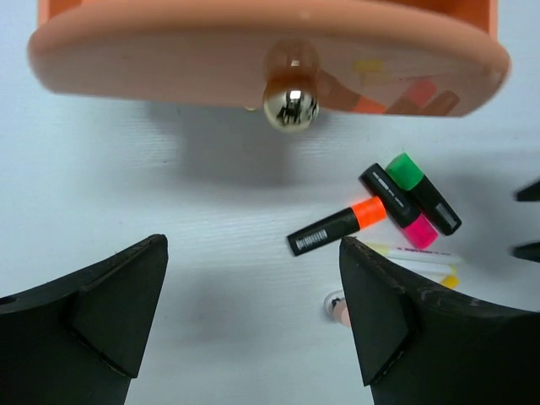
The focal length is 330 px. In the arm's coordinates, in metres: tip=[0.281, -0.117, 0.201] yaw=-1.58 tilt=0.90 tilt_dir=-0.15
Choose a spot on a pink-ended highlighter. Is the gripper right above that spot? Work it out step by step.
Pink-ended highlighter: at (406, 214)
Going straight down, the gripper lands at: (227, 223)
Gap right in the image ≈ 0.187 m
Gap up in the image ≈ 0.008 m
Image right, in the arm's axes = (cos(yaw), sin(yaw)) = (cos(-1.58), sin(-1.58)) = (-0.009, -1.000)
Image up, in the arm's axes = (-sin(yaw), cos(yaw)) = (1.000, -0.009)
Move = gap right × image right + gap up × image up = 0.187 × (-0.009, -1.000) + 0.008 × (1.000, -0.009) = (0.006, -0.187) m
Target = tip + move = (0.281, -0.117) + (0.006, -0.187) = (0.287, -0.304) m
Length of the move = √(0.006² + (-0.187)²) = 0.187 m
Lined up (within 0.02 m)? 0.187 ≥ 0.02, so no
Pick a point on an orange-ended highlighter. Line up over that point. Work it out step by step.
Orange-ended highlighter: at (364, 214)
Going straight down, the gripper lands at: (227, 223)
Gap right in the image ≈ 0.141 m
Gap up in the image ≈ 0.008 m
Image right, in the arm's axes = (cos(yaw), sin(yaw)) = (cos(-1.58), sin(-1.58)) = (-0.009, -1.000)
Image up, in the arm's axes = (-sin(yaw), cos(yaw)) = (1.000, -0.009)
Move = gap right × image right + gap up × image up = 0.141 × (-0.009, -1.000) + 0.008 × (1.000, -0.009) = (0.007, -0.141) m
Target = tip + move = (0.281, -0.117) + (0.007, -0.141) = (0.288, -0.258) m
Length of the move = √(0.007² + (-0.141)²) = 0.141 m
Lined up before moving (within 0.02 m)? 0.141 ≥ 0.02, so no
